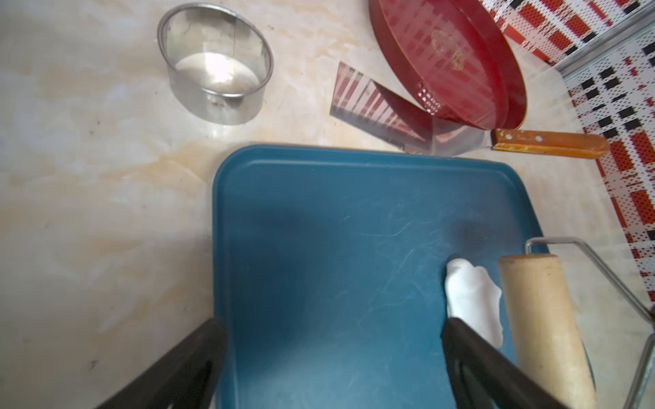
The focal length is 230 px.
**After turning this image 90 degrees to the right, is the wooden roller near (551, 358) in the bottom or top half?
[A] bottom [B] top**
[A] bottom

**Reading the camera's view from left to right, is the gripper reached before the wooden roller?
[A] no [B] yes**
[B] yes

